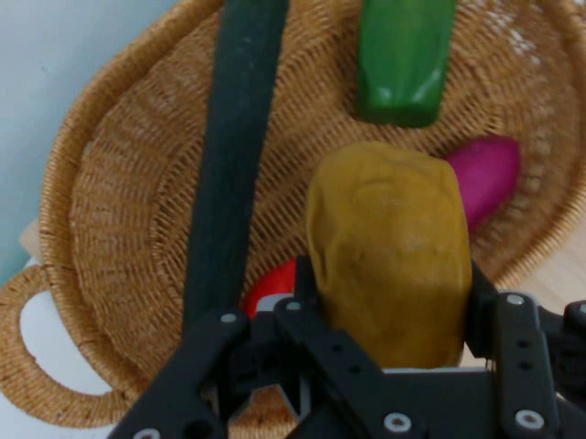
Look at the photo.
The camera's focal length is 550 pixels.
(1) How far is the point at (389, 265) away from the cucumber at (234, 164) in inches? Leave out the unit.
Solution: 7.0
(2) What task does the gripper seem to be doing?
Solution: moving a yellow-brown item into or out of a basket
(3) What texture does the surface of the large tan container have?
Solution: It has a woven, wicker-like texture.
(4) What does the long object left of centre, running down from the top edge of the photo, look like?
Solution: a dark green cucumber
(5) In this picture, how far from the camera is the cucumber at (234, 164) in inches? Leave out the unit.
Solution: 12.3
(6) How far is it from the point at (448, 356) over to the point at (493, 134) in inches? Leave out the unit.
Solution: 10.2
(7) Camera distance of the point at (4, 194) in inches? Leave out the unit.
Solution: 20.7
